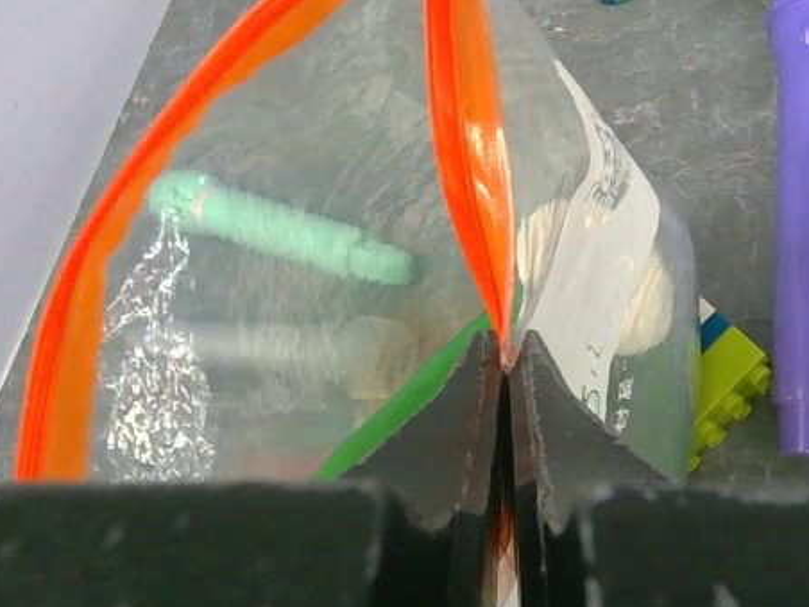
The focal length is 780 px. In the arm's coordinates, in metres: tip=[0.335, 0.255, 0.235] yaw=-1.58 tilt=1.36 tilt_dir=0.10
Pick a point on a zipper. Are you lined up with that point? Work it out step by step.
Zipper: at (468, 131)
Where the gripper would land if it went straight down: (751, 498)
Error right in the picture ≈ 0.014 m (measured in the arm's xy plane; from this camera angle, the point appears left of the landing spot)
Error up in the picture ≈ 0.021 m
Picture right, in the arm's axes = (cos(yaw), sin(yaw)) = (cos(-1.58), sin(-1.58)) = (-0.009, -1.000)
Picture up, in the arm's axes = (-sin(yaw), cos(yaw)) = (1.000, -0.009)
Move = error right × picture right + error up × picture up = 0.014 × (-0.009, -1.000) + 0.021 × (1.000, -0.009) = (0.021, -0.014) m
New position = tip + move = (0.335, 0.255) + (0.021, -0.014) = (0.356, 0.241) m
Distance to move = √(0.021² + (-0.014)²) = 0.025 m
Lined up (within 0.02 m)? 0.025 ≥ 0.02, so no
